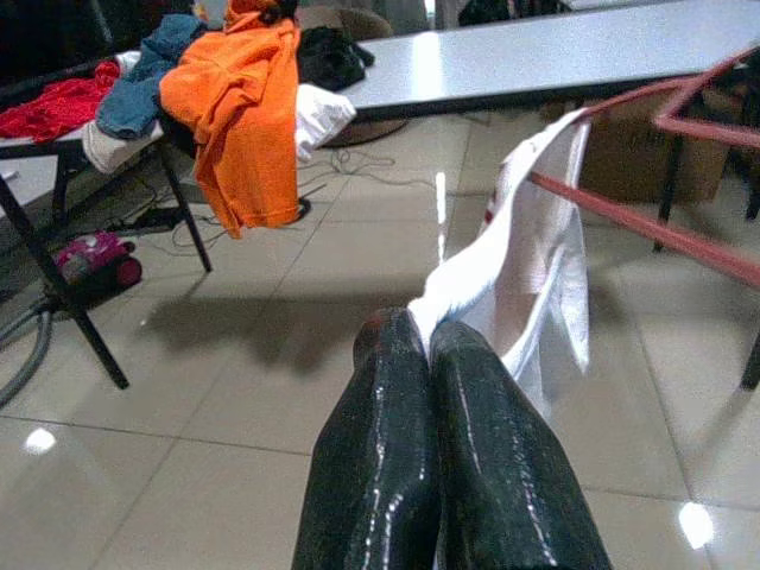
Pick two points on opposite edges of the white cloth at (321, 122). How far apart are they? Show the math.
Physical size: about 8.2 cm
Opposite edges: (297, 122), (348, 122)
Size in the image = 348 - 297 = 51 px
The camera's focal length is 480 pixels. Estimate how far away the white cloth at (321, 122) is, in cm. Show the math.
Distance = focal length * physical size / size in the image = 480 * 8.2 / 51 = 77.2 cm
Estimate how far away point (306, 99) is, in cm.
76.9
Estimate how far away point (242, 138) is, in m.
0.758
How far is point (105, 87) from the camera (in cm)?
99.2
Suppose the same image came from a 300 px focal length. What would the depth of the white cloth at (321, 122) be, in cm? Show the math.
Distance = focal length * physical size / size in the image = 300 * 8.2 / 51 = 48.2 cm
